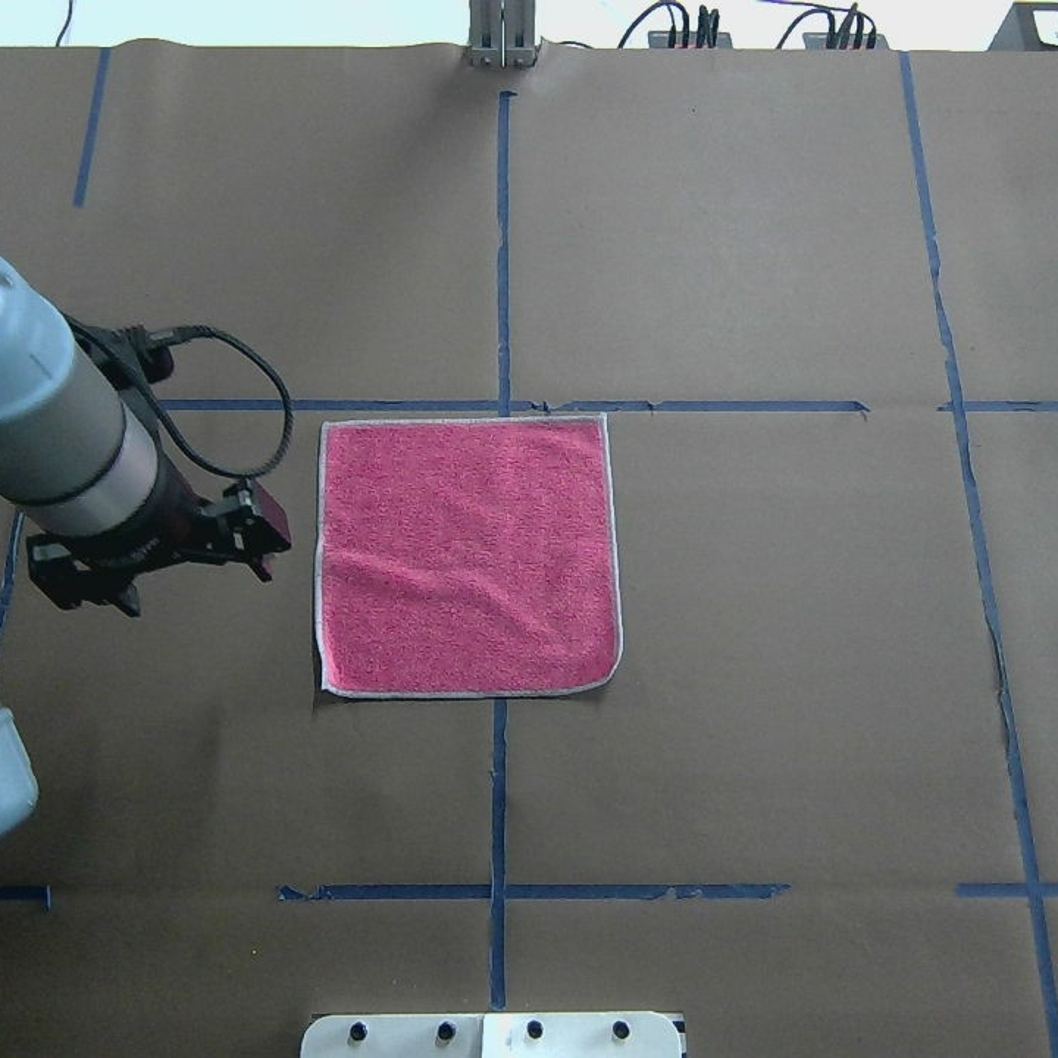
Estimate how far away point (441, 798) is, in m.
0.780
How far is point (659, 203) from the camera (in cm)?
97.5
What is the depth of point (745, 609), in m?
0.833
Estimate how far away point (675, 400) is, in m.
0.899
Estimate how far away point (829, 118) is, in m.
1.016
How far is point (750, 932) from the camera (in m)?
0.748
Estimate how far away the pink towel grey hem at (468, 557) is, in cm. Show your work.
Real size ≈ 24.7 cm
Edge pixels: (317, 560), (618, 554)
Apparent size = √((618 - 317)² + (560 - 554)²) = 301 px
Focal length ≈ 1030 px
Distance = focal length · real size / apparent size = 1030 · 24.7 / 301 = 84.5 cm
